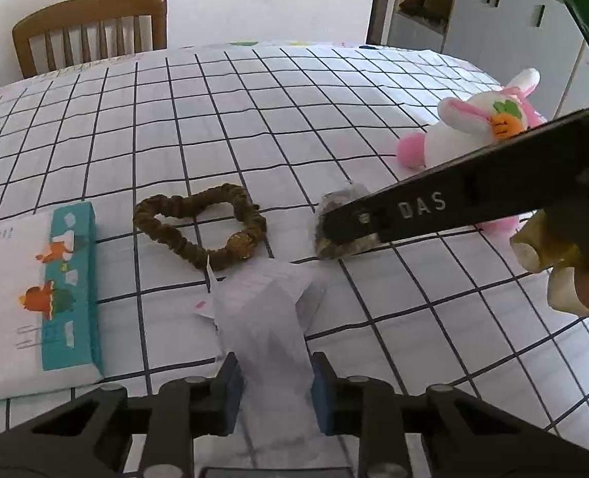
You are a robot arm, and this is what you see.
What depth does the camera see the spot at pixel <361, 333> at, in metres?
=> The estimated depth of the spot at pixel <361, 333> from the camera is 0.187 m.
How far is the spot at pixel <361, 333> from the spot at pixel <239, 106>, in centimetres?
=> The 3D distance between the spot at pixel <361, 333> and the spot at pixel <239, 106> comes to 25.1 cm.
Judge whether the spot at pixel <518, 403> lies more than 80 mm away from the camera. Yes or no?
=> Yes
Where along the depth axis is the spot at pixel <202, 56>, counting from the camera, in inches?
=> The range from the camera to the spot at pixel <202, 56> is 17.4 in.
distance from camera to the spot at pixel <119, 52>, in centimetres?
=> The distance between the lens and the spot at pixel <119, 52> is 89.3 cm.
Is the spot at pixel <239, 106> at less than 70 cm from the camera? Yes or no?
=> Yes
